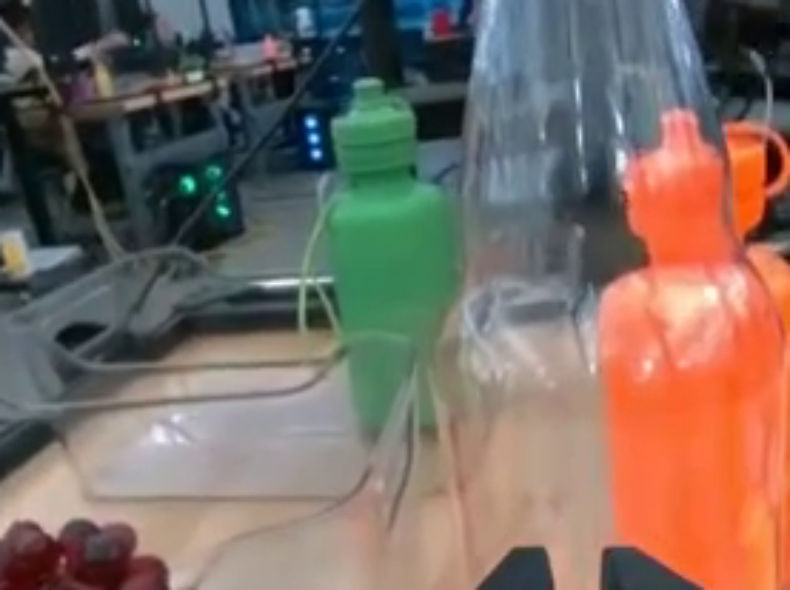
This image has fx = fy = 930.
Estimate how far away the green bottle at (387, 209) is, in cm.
50.8
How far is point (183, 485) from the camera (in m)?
0.53
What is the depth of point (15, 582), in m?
0.35
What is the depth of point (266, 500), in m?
0.51
